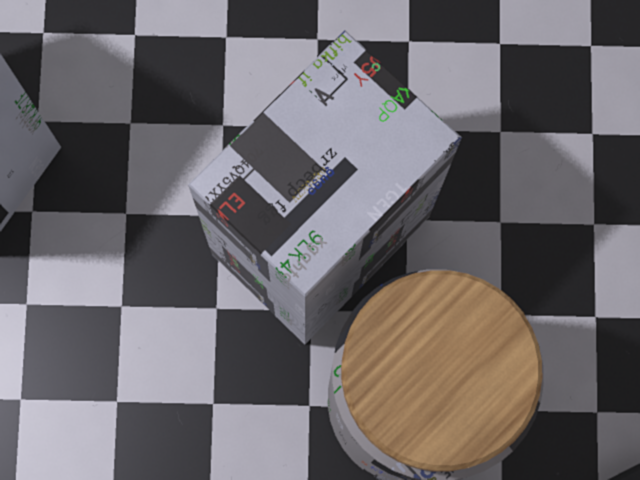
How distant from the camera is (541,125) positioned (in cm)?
74.6

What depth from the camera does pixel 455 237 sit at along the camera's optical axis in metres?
0.734

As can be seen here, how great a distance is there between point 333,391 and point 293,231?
0.072 m

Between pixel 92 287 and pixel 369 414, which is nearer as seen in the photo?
pixel 369 414

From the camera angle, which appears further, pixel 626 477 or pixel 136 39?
pixel 136 39

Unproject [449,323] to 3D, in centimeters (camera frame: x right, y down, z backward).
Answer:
(5.2, 3.4, -57.7)

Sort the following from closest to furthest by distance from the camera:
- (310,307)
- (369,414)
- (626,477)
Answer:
(369,414) → (310,307) → (626,477)

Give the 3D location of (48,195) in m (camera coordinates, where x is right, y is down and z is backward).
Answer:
(-0.140, -0.023, -0.736)

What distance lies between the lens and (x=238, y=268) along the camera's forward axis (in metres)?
0.682

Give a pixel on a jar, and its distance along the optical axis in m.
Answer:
[434,378], 0.573 m

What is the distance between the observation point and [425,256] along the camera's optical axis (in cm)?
73.2

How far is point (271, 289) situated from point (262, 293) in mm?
45

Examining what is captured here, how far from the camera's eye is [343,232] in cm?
57.4

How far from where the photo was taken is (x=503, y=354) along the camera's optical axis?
575 mm

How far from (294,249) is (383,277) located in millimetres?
163

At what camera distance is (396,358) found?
57.4 cm

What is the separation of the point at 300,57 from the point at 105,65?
10.3 centimetres

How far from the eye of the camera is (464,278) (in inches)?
22.86
